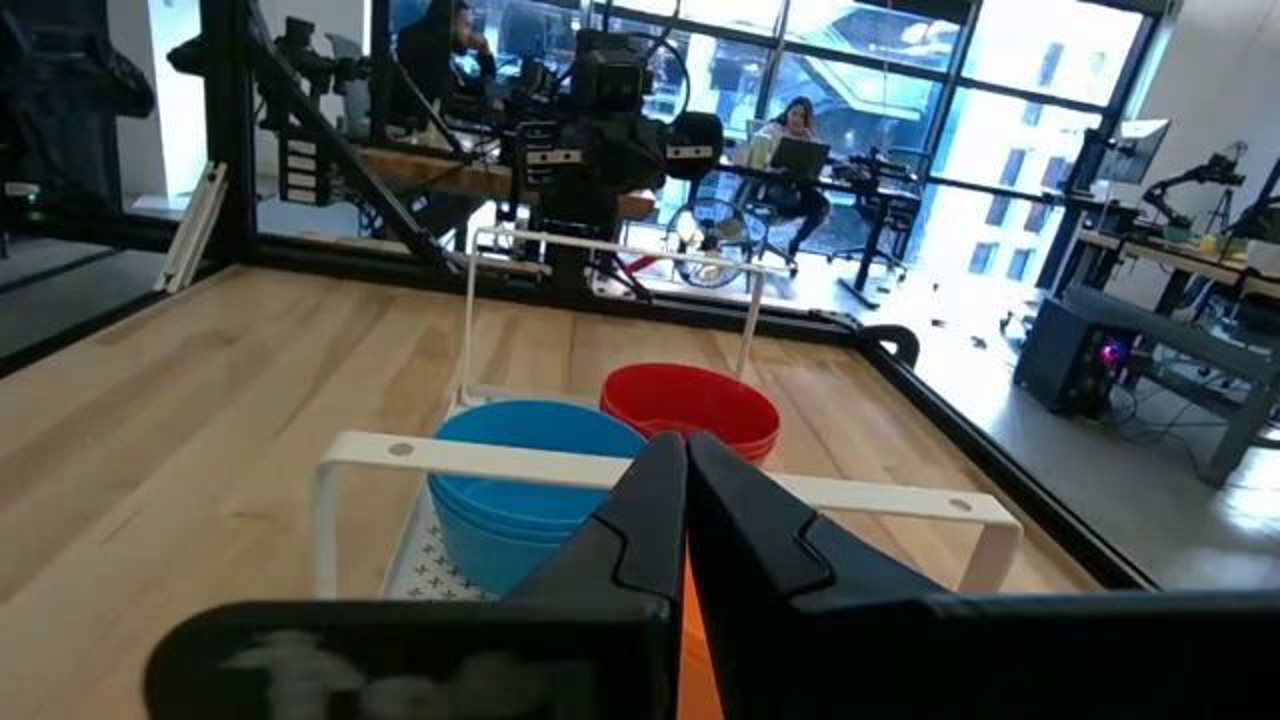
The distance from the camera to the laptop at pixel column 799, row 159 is 4330 mm.
